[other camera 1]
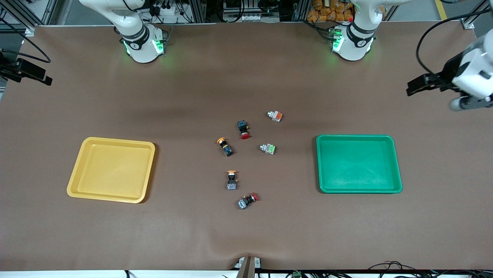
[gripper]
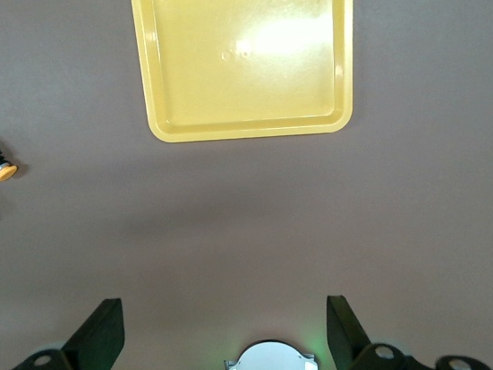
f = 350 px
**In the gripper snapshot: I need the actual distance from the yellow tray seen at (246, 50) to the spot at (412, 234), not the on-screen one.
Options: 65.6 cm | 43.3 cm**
43.3 cm

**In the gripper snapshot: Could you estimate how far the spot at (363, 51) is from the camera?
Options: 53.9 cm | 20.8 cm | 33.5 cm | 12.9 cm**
53.9 cm

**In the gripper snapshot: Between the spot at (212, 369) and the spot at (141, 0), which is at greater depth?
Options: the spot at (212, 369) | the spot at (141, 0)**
the spot at (212, 369)

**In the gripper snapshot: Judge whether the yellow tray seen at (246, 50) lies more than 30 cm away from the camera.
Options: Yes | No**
Yes

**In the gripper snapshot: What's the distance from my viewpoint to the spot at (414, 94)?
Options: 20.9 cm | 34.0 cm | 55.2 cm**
55.2 cm

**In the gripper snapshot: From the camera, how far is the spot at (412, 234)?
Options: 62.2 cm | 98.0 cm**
62.2 cm

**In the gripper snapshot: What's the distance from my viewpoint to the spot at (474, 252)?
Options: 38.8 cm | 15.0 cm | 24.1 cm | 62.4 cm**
62.4 cm

